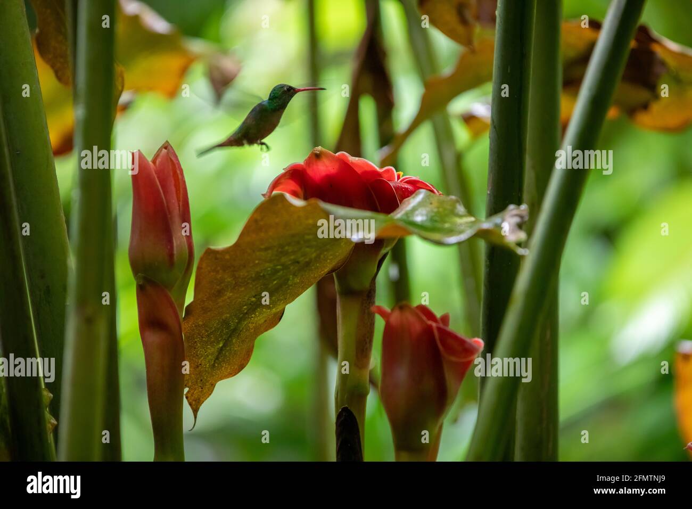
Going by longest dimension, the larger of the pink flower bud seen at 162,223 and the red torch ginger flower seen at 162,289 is the red torch ginger flower.
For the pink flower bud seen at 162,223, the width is 4.2 centimeters.
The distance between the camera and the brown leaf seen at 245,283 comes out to 74.1 centimeters.
